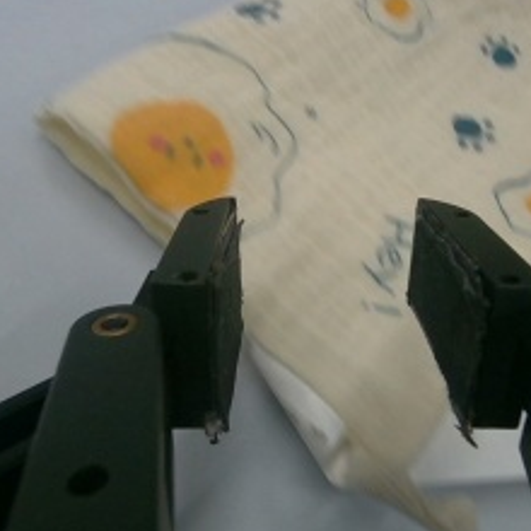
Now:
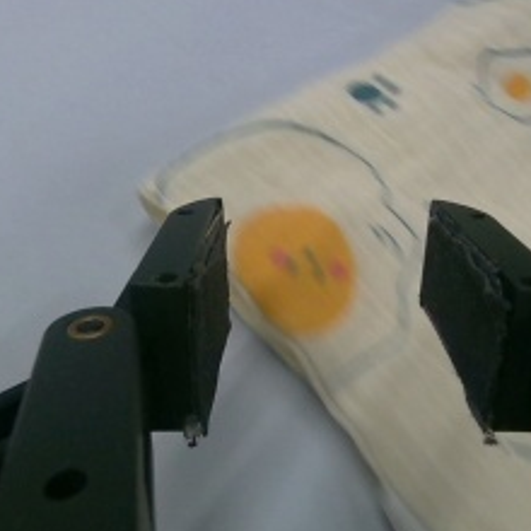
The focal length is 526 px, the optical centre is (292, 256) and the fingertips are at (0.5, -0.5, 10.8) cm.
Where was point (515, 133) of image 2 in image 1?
[391, 48]
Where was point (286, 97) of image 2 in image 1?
[172, 14]
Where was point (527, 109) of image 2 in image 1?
[403, 27]
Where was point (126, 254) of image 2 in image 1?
[31, 171]
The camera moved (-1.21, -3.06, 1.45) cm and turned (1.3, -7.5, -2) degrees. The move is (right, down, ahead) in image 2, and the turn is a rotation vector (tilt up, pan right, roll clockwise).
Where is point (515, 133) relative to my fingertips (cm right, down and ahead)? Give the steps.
Match in image 1: (391, 48)
Lens distortion: small
With the camera's turn undone = (391, 48) rotated by (-1.3, 7.5, 2) degrees = (471, 60)
Disparity in y = 60 - 133 = -73 px
Pixels from centre = 60 - 256 = -196 px
Depth = (focal length · move down - pixels from centre · move ahead) / disparity = (526 · (-3.06) - (-196) · 1.45) / (-73) = (-1609.56 - (-284.2)) / (-73) = -1325.36 / (-73) = 18.2 cm
Right of the camera = (x - centre x) · depth / focal length = (515 - 292) · 18.2 / 526 = 7.7 cm
Down from the camera = (y - centre y) · depth / focal length = (133 - 256) · 18.2 / 526 = -4.3 cm
Offset = (right, down, depth) - fingertips = (7.7, -4.3, 18.2) - (0.5, -0.5, 10.8) = (7.2, -3.8, 7.4) cm
Between the fingers? no
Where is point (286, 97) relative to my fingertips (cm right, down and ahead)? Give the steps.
Match in image 1: (172, 14)
Lens distortion: small
With the camera's turn undone = (172, 14) rotated by (-1.3, 7.5, 2) degrees = (252, 30)
Disparity in y = 30 - 97 = -67 px
Pixels from centre = 30 - 256 = -226 px
Depth = (focal length · move down - pixels from centre · move ahead) / disparity = (526 · (-3.06) - (-226) · 1.45) / (-67) = (-1609.56 - (-327.7)) / (-67) = -1281.86 / (-67) = 19.1 cm
Right of the camera = (x - centre x) · depth / focal length = (286 - 292) · 19.1 / 526 = -0.2 cm
Down from the camera = (y - centre y) · depth / focal length = (97 - 256) · 19.1 / 526 = -5.8 cm
Offset = (right, down, depth) - fingertips = (-0.2, -5.8, 19.1) - (0.5, -0.5, 10.8) = (-0.7, -5.3, 8.3) cm
Between the fingers? no
